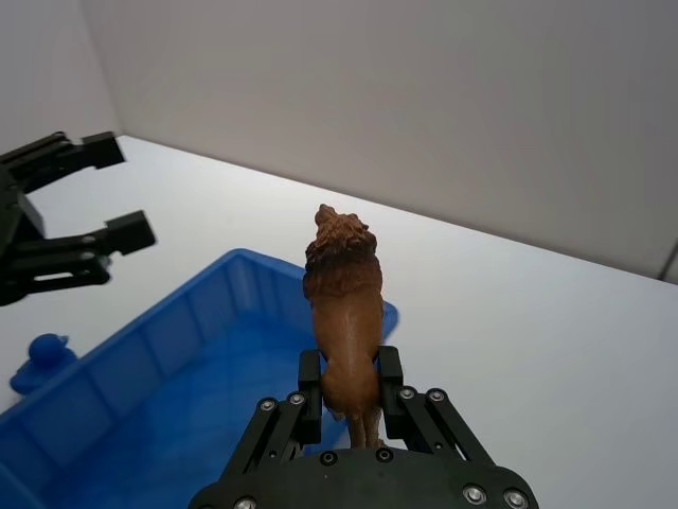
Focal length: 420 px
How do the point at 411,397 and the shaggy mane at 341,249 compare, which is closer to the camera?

The nearer one is the point at 411,397.

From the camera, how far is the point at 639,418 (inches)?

12.7 in, roughly.

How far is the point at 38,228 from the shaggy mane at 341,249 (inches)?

About 6.3 in, straight-line.

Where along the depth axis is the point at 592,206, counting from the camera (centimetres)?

The depth is 45.2 cm.

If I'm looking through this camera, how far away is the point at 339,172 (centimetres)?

The point at 339,172 sits about 62.0 cm away.

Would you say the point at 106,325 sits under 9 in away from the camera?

no

